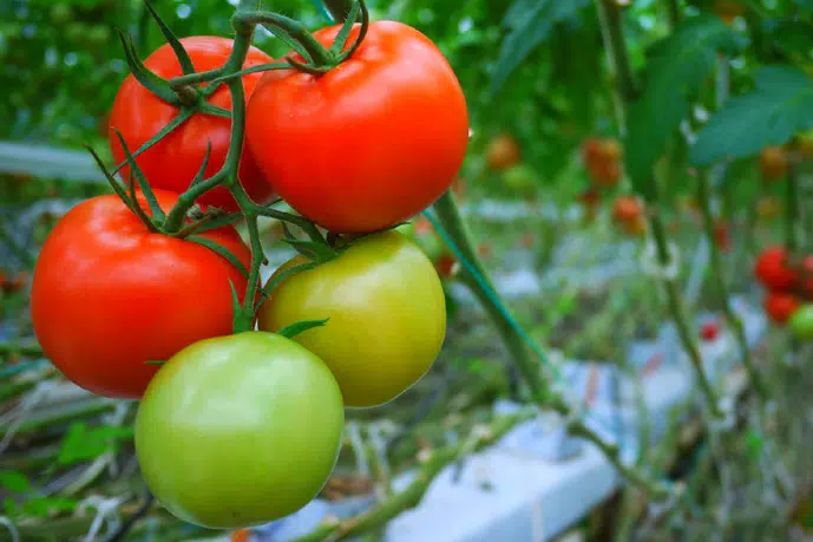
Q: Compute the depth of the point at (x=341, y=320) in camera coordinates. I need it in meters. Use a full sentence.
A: The estimated depth of the point at (x=341, y=320) from the camera is 0.326 m.
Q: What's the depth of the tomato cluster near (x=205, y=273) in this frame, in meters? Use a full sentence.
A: From the lens, the tomato cluster near (x=205, y=273) is about 0.314 m away.
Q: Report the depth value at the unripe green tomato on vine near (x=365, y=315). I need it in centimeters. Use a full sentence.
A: Along the camera's viewing axis, the unripe green tomato on vine near (x=365, y=315) is 32.8 cm out.
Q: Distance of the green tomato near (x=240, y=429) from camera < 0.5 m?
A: yes
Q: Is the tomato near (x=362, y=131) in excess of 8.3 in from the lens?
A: yes
